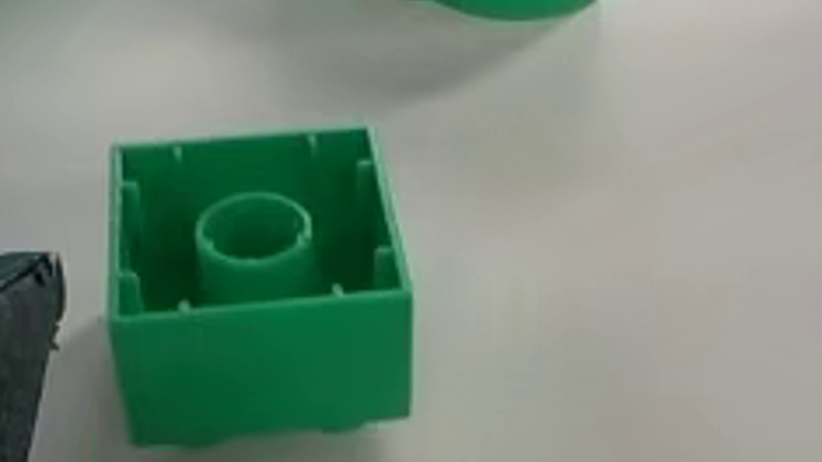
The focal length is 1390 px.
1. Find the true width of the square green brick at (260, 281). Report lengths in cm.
3.1 centimetres
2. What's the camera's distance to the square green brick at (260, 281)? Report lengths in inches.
5.9 inches
